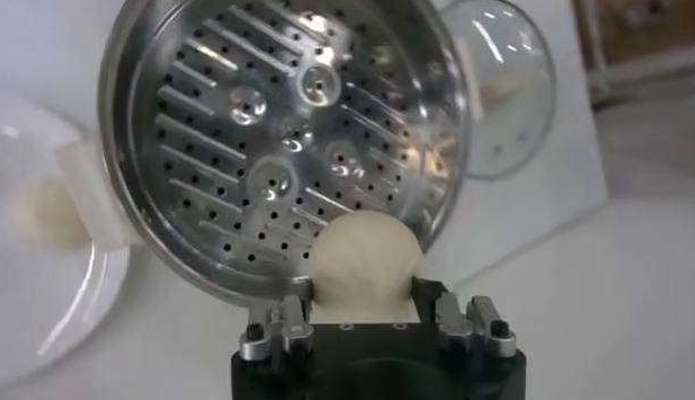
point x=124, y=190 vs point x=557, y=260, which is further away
point x=557, y=260
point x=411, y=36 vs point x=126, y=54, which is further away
point x=411, y=36
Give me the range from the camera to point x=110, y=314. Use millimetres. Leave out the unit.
443
